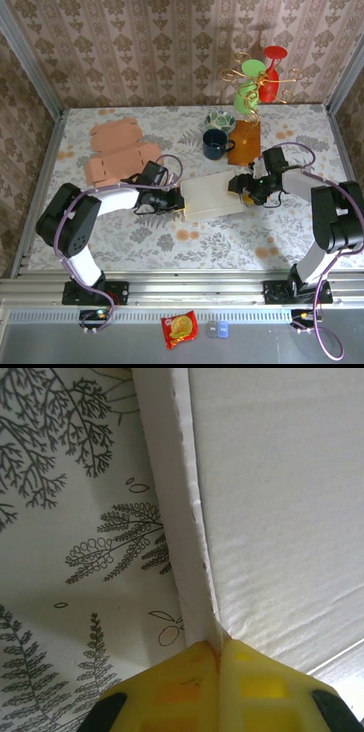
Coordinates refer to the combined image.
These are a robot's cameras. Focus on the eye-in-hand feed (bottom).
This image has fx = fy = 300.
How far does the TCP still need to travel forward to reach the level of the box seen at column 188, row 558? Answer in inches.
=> 0.7
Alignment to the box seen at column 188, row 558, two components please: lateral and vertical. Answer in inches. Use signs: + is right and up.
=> (-0.4, 1.0)
